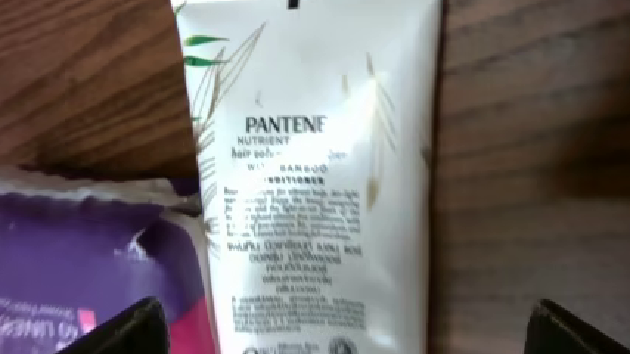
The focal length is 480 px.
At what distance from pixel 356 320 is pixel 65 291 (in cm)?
8.3

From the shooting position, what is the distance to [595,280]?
11.6 centimetres

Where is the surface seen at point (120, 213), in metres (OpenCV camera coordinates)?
(-0.055, 0.010, 0.140)

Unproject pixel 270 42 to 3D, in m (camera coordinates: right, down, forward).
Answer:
(-0.011, -0.034, 0.121)

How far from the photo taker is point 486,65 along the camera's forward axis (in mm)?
114

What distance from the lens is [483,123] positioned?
119 millimetres

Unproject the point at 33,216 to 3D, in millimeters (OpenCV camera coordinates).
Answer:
(-85, 12, 151)

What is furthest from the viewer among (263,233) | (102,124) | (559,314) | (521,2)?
(102,124)

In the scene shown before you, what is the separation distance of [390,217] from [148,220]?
0.07 meters

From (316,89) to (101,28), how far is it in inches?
4.22

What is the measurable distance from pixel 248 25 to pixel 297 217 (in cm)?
5.1

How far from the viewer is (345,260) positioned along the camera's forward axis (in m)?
0.12

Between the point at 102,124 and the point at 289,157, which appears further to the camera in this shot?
the point at 102,124

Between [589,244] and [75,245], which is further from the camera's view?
[75,245]

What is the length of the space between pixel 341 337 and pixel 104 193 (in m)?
0.09

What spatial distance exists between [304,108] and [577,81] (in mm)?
64

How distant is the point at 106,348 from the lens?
76mm

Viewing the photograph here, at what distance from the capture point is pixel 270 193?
0.409 ft

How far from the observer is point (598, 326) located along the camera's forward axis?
0.12m

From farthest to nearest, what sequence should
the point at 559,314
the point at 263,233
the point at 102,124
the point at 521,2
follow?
the point at 102,124 → the point at 263,233 → the point at 521,2 → the point at 559,314

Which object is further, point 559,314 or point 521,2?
point 521,2

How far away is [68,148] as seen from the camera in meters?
0.21

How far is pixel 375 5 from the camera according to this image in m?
0.11
